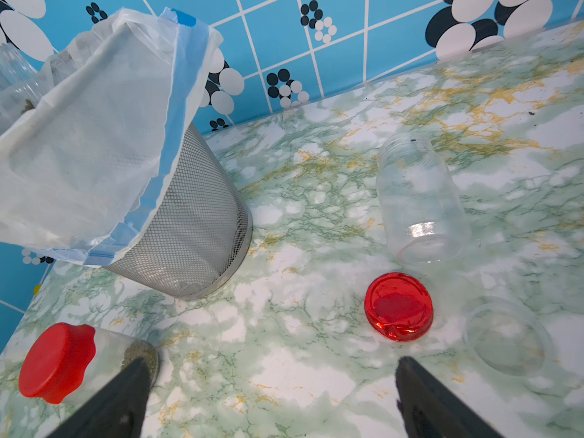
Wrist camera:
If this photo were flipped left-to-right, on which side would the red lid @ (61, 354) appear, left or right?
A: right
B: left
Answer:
A
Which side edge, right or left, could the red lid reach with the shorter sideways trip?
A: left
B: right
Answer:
A
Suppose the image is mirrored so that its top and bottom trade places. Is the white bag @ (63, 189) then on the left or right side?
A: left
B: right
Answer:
A
